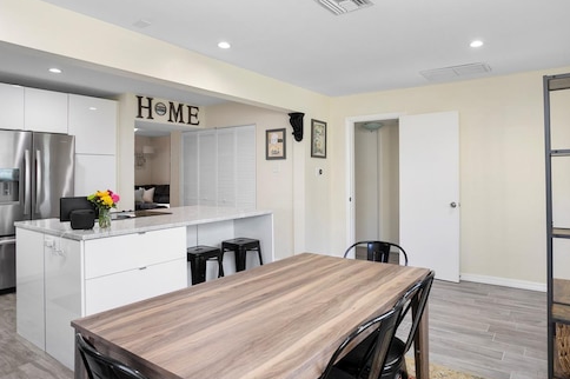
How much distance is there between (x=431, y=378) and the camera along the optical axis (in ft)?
7.58

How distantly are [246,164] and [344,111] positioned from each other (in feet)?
5.55

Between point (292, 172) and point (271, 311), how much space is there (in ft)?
11.9

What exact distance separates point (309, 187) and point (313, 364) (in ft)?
12.7

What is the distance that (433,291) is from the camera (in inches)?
155

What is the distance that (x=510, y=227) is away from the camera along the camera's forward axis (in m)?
3.91

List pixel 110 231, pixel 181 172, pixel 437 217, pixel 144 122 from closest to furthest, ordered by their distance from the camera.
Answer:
pixel 110 231
pixel 437 217
pixel 144 122
pixel 181 172

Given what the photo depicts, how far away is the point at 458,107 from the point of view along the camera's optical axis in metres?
4.18

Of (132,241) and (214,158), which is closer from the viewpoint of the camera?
(132,241)

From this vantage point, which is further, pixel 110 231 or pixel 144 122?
pixel 144 122

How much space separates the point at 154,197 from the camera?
7.82m

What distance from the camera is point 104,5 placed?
8.12 ft

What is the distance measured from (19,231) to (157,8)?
2.05m

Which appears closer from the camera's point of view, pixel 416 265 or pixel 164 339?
pixel 164 339

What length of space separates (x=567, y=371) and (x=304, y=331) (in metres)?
1.83

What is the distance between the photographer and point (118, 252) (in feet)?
8.70

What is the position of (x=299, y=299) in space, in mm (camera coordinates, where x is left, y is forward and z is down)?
(-71, 1619, 477)

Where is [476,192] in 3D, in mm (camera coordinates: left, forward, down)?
(-2274, 4123, 35)

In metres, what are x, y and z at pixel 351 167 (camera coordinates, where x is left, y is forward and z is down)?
(-0.98, 5.20, -0.32)

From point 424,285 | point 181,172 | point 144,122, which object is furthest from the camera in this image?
point 181,172

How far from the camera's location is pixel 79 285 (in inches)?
98.2

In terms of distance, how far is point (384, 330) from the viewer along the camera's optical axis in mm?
1260

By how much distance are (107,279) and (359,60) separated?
2.84 metres
